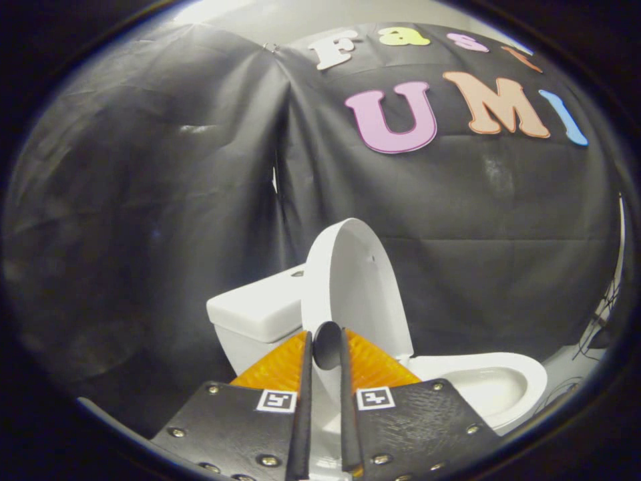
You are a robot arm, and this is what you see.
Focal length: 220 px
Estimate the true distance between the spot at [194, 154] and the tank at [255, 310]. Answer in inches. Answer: Around 11.9 inches
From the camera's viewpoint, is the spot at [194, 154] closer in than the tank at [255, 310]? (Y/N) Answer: N
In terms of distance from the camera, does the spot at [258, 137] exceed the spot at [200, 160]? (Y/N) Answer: Y
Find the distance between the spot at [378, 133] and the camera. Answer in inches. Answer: Around 14.2 inches
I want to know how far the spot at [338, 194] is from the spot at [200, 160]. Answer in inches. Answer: Around 9.9 inches
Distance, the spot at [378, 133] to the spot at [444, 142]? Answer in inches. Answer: Around 4.9 inches
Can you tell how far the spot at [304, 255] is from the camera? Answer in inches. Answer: Around 15.8 inches
